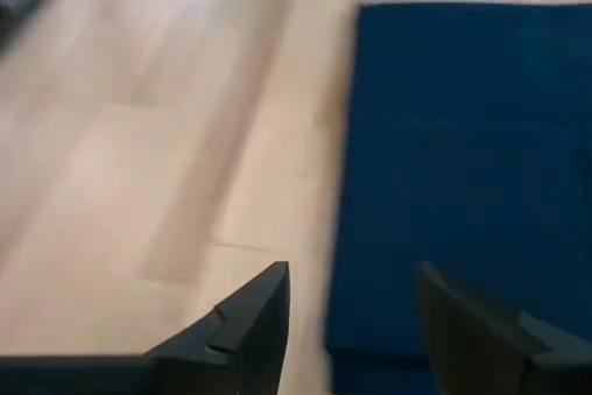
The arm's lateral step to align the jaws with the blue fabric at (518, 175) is 8.3cm right.
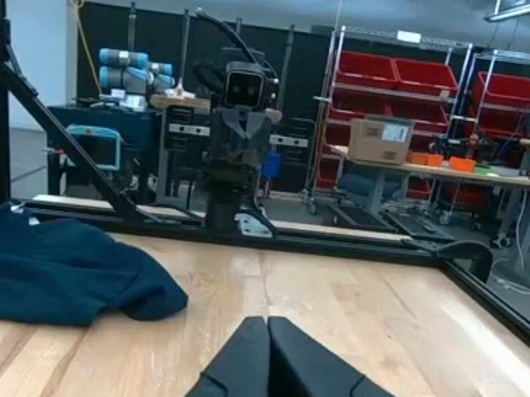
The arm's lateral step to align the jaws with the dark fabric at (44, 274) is 20.2cm left.
